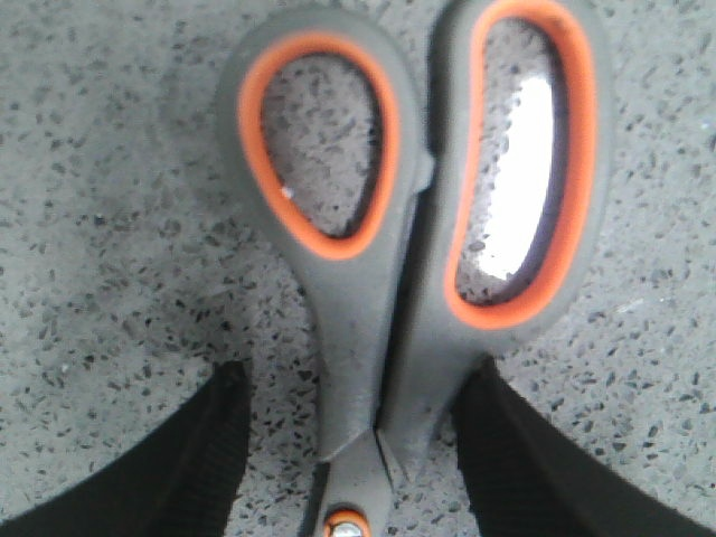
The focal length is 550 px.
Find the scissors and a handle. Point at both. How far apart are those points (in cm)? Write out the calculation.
Scissors: at (374, 431), depth ≈ 12.5 cm
Handle: at (436, 358), depth ≈ 11.9 cm
Offset in the image plane ≈ 2.2 cm
Depth offset = 12.5 − 11.9 = 0.6 cm
Total distance = √(offset in the image plane² + depth offset²) = √(2.2² + 0.6²) = 2.3 cm
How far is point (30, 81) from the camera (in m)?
0.12
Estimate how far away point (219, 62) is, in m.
0.12
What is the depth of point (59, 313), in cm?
12.7
